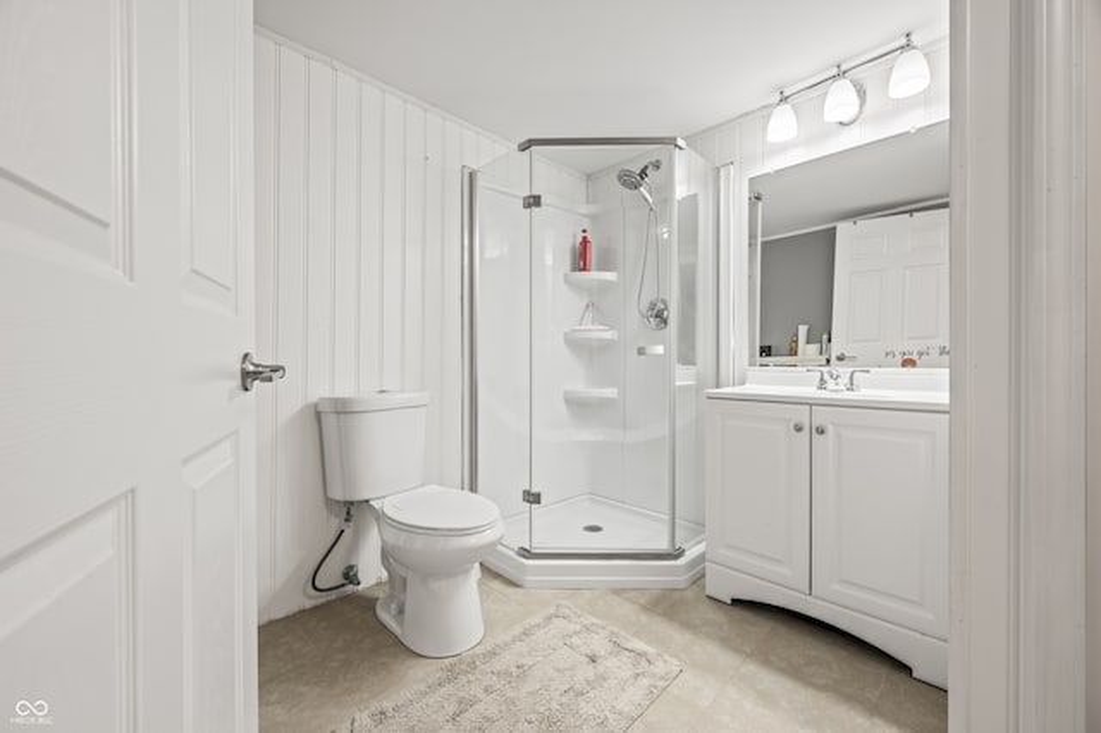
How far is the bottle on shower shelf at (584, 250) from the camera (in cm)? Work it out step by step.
Endpoints: (585, 228), (584, 272)
Physical span ≈ 23.6 cm
Apparent span = √((585 - 584)² + (272 - 228)²) = 44 px
Focal length ≈ 480 px
Distance = focal length · physical span / apparent span = 480 · 23.6 / 44 = 257.5 cm
